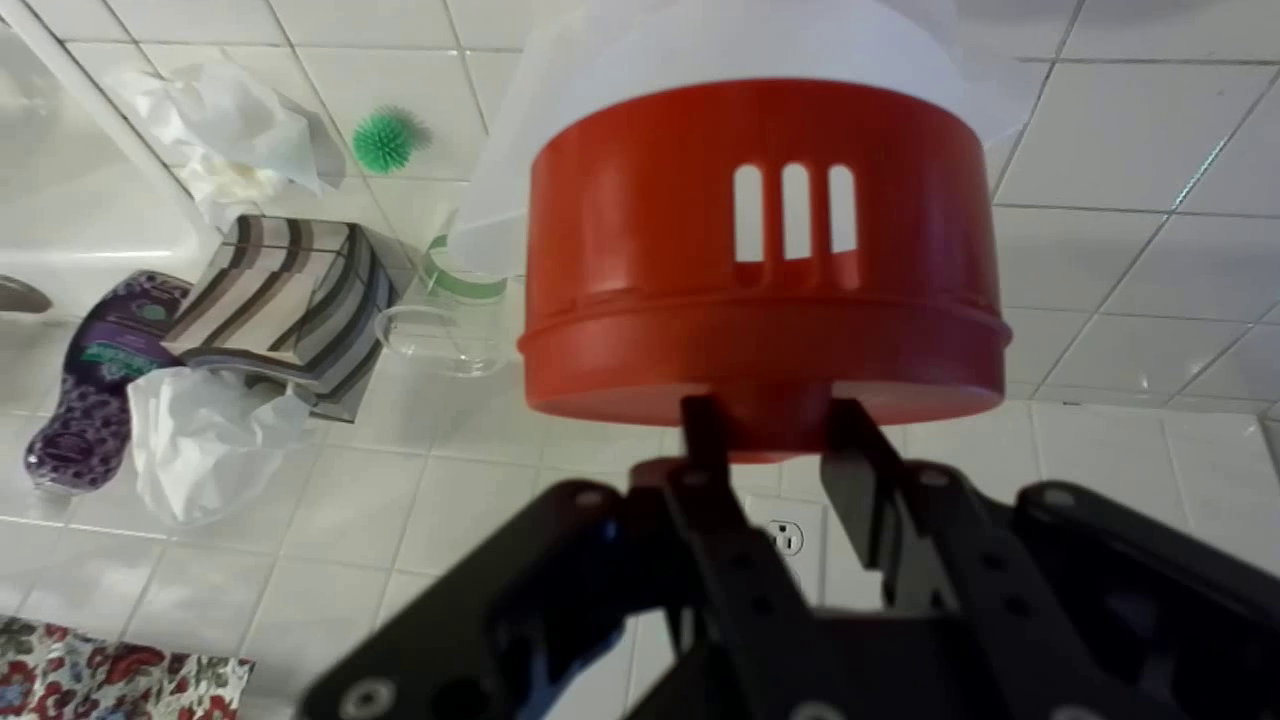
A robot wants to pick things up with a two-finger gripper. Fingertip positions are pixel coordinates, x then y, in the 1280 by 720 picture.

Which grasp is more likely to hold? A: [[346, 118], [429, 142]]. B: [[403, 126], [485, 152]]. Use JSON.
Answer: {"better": "A", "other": "finger_hits_object"}

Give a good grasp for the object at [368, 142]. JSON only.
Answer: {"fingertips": [[339, 118], [436, 148]]}

